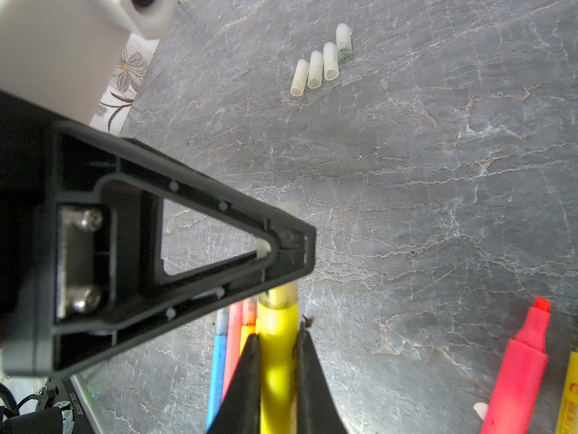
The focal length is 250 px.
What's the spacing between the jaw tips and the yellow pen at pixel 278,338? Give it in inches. 0.5
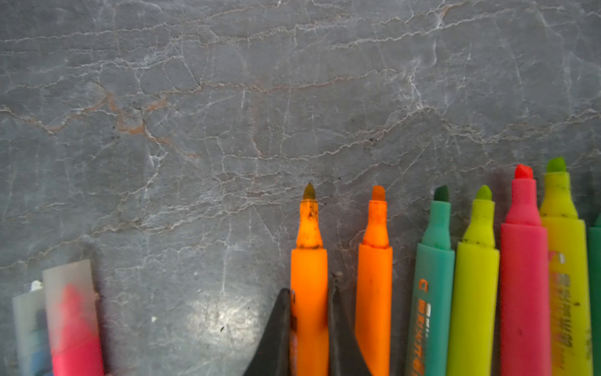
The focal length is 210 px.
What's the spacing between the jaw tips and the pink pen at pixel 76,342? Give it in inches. 4.1
